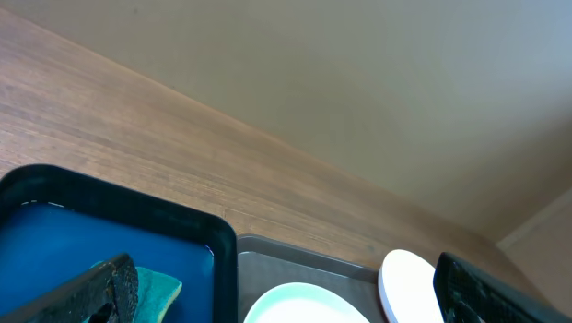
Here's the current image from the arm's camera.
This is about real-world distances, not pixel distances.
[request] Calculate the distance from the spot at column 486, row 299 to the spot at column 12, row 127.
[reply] ~40.6cm
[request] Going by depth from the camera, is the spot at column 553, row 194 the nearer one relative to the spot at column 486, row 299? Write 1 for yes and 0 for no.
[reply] 0
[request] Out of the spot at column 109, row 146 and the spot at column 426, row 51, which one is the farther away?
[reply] The spot at column 426, row 51
